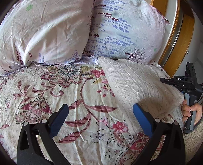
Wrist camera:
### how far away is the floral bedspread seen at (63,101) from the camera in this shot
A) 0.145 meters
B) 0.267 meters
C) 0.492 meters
A

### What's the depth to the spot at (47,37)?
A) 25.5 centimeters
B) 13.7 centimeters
B

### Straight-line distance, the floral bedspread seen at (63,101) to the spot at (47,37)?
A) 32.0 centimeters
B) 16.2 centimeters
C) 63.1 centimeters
B

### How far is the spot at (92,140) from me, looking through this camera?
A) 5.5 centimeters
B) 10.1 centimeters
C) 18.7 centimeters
B

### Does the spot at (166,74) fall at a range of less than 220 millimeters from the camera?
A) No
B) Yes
A

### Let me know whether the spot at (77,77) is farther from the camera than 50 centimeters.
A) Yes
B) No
B

